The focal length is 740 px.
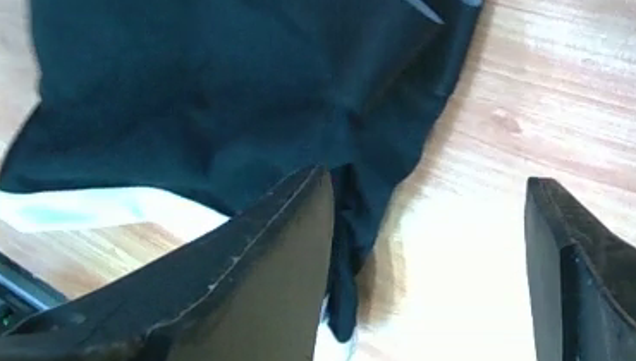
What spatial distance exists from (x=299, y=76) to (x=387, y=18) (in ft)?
0.153

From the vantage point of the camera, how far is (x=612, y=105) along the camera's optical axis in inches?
6.91

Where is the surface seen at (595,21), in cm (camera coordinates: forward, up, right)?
(16.6, 3.8, 6.6)

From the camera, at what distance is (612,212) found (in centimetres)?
19.4

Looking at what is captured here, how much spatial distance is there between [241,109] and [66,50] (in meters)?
0.081

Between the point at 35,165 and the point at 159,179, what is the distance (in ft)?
0.233

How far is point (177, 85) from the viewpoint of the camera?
27.5cm

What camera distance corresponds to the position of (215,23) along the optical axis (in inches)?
9.68

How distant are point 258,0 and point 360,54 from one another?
4.1 centimetres

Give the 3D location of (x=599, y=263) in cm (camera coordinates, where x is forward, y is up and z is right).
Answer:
(8.9, -1.1, 3.5)

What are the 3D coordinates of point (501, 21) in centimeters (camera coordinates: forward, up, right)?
(18.6, 4.1, 4.8)

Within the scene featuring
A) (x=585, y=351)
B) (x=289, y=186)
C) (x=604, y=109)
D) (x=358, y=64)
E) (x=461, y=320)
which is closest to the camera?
(x=585, y=351)

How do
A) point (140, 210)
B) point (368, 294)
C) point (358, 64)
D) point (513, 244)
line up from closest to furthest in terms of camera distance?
point (358, 64) → point (513, 244) → point (368, 294) → point (140, 210)

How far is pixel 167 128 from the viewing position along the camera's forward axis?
0.285 m

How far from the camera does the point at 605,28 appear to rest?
0.165 metres

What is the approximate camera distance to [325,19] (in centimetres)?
20.6

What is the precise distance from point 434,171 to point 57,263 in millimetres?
380

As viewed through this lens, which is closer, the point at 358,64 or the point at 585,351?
the point at 585,351

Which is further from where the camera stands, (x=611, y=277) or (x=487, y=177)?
(x=487, y=177)

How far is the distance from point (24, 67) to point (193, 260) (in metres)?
0.347

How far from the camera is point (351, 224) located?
0.256m

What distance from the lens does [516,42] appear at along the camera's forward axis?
0.609ft

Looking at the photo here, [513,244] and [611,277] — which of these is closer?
[611,277]
